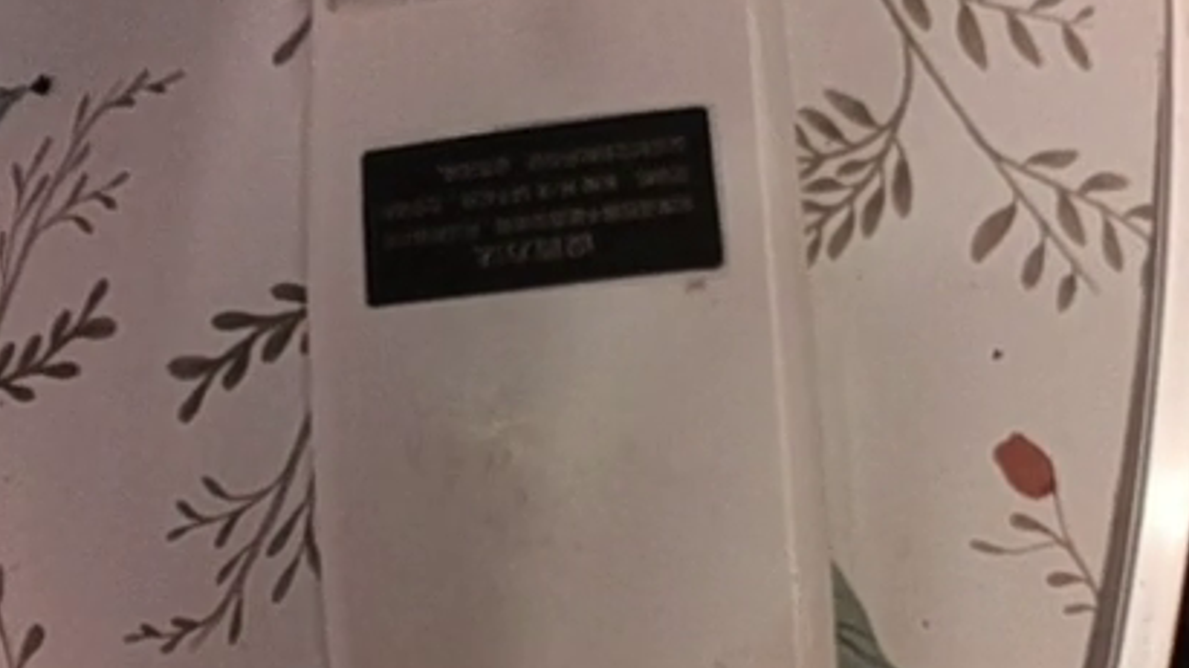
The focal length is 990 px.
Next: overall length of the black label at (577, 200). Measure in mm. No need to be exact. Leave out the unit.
36

